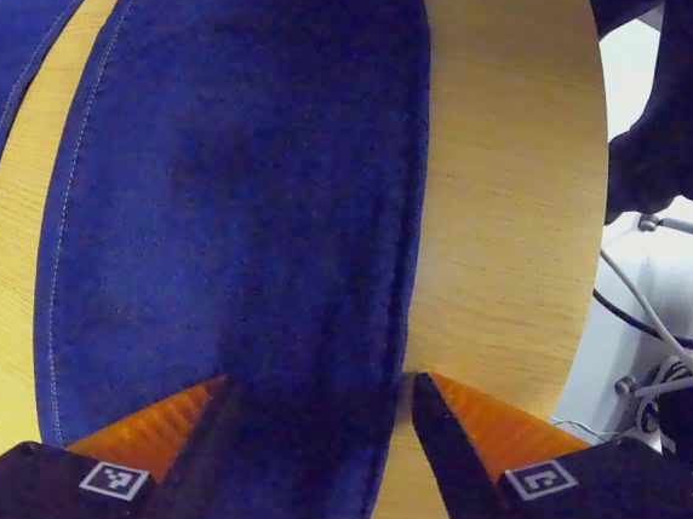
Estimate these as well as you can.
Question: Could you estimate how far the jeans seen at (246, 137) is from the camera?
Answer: about 13.6 cm

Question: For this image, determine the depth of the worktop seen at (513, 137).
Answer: about 13.5 cm

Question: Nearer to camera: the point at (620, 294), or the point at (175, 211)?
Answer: the point at (175, 211)

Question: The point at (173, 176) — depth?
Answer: about 13.7 cm

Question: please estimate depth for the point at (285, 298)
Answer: about 13.5 cm

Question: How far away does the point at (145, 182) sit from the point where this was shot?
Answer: about 13.7 cm

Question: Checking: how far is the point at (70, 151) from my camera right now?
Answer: about 13.9 cm

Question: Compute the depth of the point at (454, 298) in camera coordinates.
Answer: about 13.8 cm

